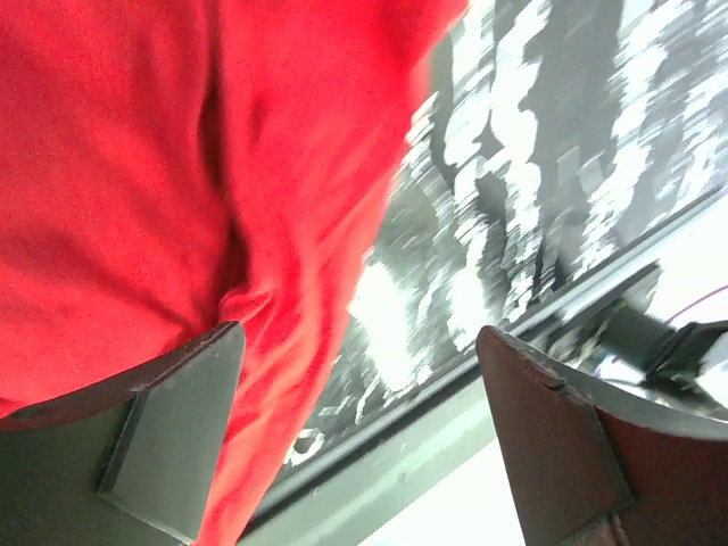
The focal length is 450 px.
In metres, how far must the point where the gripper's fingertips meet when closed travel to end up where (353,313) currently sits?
0.128

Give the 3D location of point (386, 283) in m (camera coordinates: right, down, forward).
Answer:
(0.013, 0.004, 0.283)

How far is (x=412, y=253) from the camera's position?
28.3cm

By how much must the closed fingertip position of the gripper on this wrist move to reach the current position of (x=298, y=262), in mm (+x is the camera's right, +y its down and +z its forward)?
(-31, -27, 70)

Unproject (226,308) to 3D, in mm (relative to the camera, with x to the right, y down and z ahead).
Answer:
(-64, 15, 205)

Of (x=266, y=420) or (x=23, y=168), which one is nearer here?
(x=23, y=168)

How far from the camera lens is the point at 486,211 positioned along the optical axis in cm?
30.6

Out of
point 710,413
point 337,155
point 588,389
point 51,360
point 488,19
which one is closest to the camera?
point 588,389

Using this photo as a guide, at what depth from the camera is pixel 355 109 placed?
207mm

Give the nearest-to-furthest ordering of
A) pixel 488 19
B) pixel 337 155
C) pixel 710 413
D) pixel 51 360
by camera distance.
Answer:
pixel 51 360, pixel 337 155, pixel 488 19, pixel 710 413

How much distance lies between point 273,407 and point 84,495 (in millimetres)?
197

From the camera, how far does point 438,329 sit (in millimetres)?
336

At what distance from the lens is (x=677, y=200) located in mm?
477

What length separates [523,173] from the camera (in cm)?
31.1

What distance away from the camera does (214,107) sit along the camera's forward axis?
0.575 ft

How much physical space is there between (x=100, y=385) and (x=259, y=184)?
12.3cm

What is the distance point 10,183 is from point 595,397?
184 mm

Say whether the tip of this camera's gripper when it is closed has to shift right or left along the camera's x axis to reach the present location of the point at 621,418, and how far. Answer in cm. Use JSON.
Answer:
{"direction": "right", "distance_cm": 4.4}

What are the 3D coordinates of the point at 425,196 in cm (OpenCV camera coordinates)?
(3.6, -4.9, 26.8)

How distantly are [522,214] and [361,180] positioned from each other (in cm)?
15.9

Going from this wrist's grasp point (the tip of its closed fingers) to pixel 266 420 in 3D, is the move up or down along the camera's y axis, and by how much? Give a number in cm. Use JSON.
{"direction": "down", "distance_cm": 6.4}

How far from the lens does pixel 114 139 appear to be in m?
0.158

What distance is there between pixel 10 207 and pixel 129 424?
0.121 meters

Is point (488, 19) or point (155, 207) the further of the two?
point (488, 19)

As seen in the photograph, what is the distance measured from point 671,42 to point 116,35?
1.279 ft

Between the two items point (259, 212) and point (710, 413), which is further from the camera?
point (710, 413)

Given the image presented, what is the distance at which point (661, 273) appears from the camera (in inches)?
21.22
